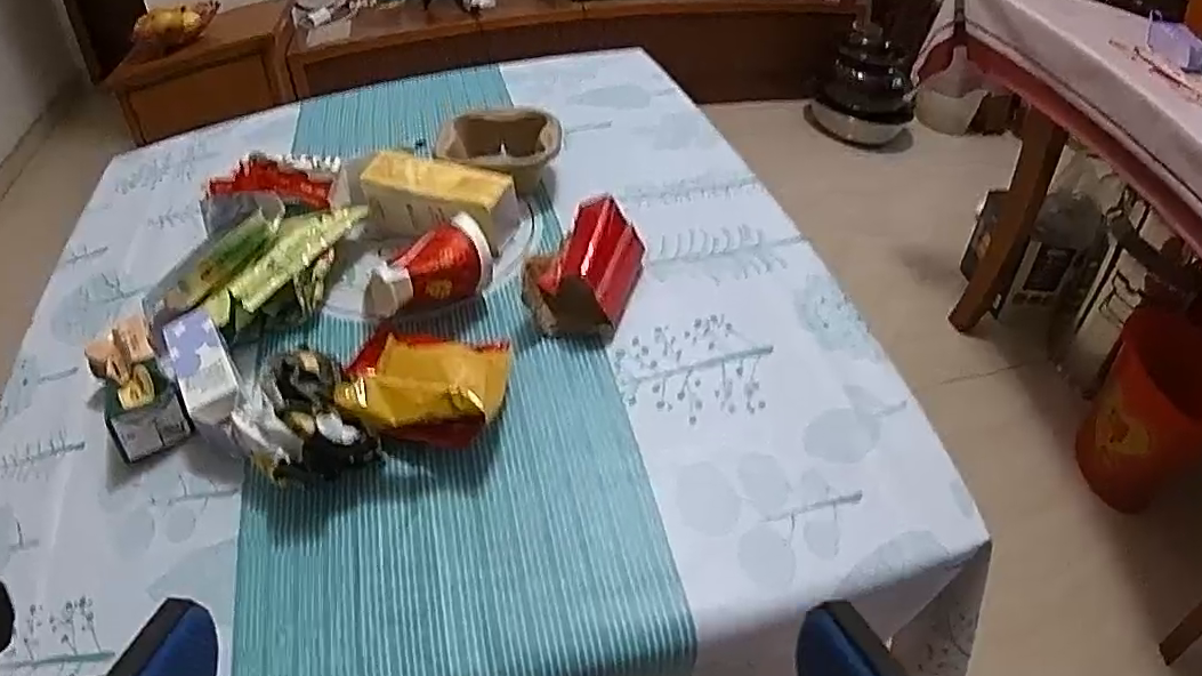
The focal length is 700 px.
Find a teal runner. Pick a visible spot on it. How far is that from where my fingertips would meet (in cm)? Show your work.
Where the fingertips would meet: pixel (513, 594), depth: about 12.9 cm
Teal runner: pixel (476, 606), depth: about 33.0 cm
Forward = object depth - fingertip depth = 33.0 - 12.9 = 20.1 cm
Right of the fingertips: about -1.6 cm
Down from the fingertips: about 6.3 cm
Distance = sqrt(forward^2 + right^2 + down^2) = sqrt(20.1^2 + (-1.6)^2 + 6.3^2) = 21.1 cm
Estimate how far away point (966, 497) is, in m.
0.334
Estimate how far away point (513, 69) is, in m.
0.725
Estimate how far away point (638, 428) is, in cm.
39.0
